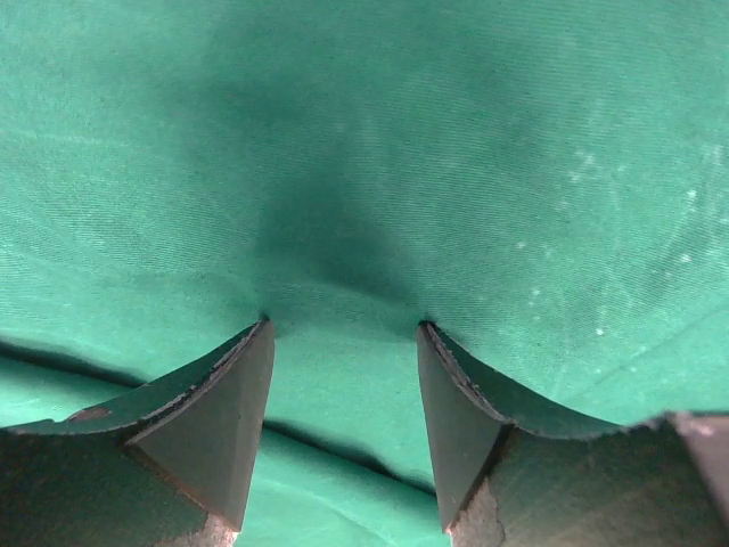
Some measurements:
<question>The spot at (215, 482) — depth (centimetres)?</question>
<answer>~9.2 cm</answer>
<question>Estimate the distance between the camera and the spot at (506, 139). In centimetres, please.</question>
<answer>~9.4 cm</answer>
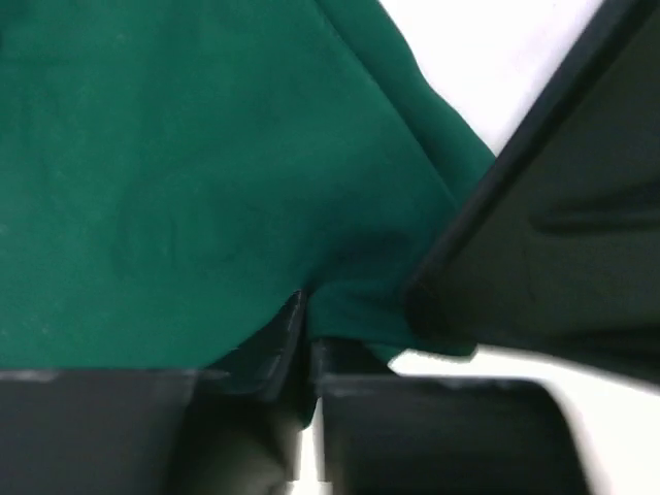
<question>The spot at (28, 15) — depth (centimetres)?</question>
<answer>~20.0 cm</answer>
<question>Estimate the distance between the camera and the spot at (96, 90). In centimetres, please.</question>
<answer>~20.2 cm</answer>
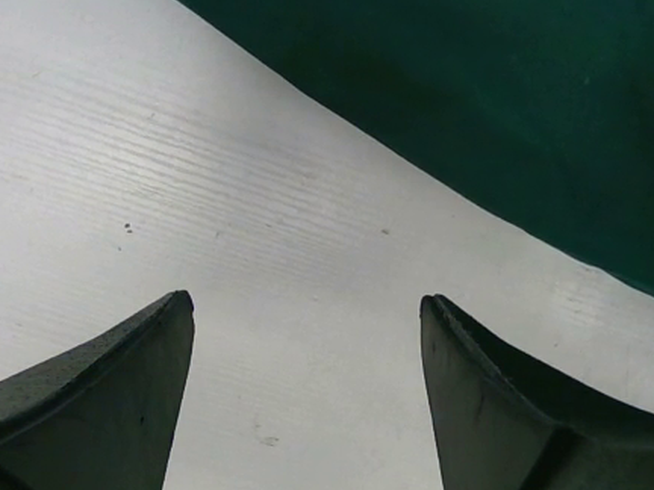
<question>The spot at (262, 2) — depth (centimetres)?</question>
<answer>~21.9 cm</answer>
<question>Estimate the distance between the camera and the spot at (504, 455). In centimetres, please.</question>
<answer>~8.1 cm</answer>
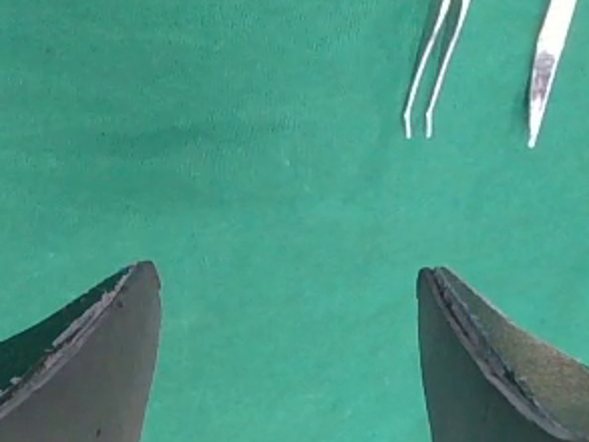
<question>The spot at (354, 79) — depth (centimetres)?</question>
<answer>~26.1 cm</answer>
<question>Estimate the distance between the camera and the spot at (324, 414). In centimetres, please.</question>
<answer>~35.1 cm</answer>
